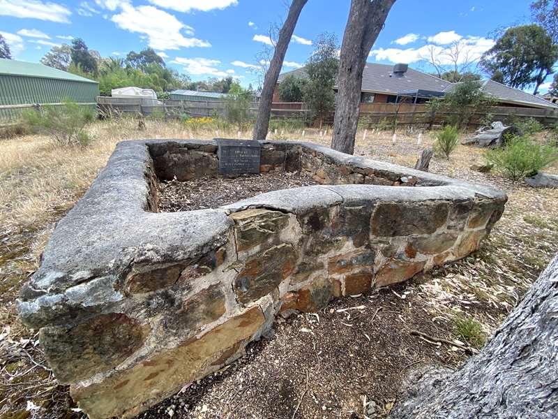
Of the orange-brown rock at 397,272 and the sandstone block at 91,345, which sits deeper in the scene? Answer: My answer is the orange-brown rock.
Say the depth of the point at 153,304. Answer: Roughly 1.10 m.
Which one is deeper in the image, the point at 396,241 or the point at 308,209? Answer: I think the point at 396,241.
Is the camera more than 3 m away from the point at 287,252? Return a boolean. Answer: False
